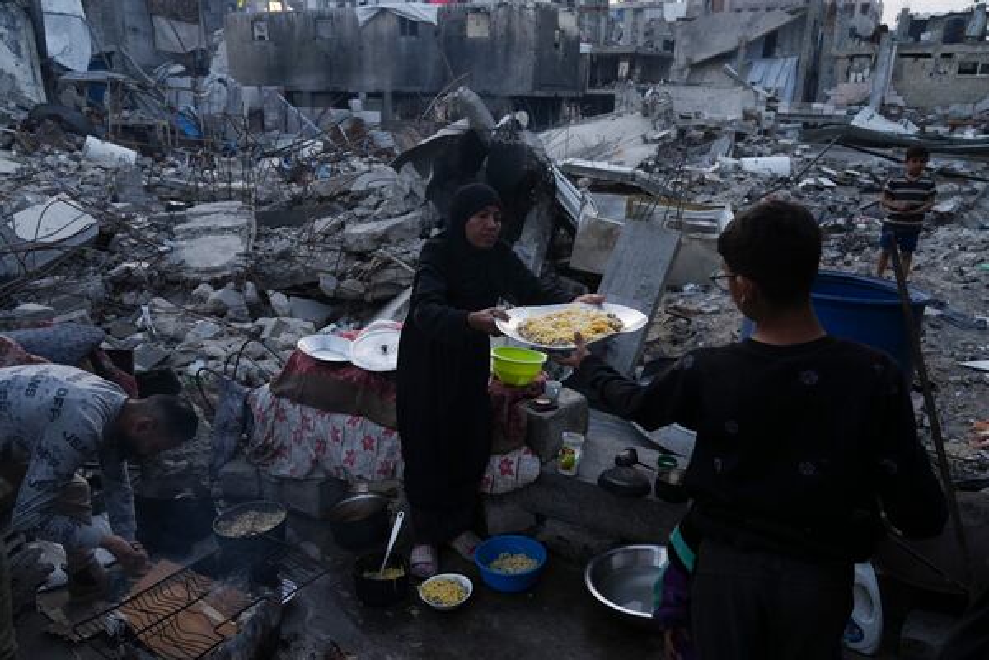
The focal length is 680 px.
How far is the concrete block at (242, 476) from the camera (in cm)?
454.3
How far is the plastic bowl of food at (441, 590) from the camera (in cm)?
362.9
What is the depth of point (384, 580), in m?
3.633
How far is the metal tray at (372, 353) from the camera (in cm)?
446.1
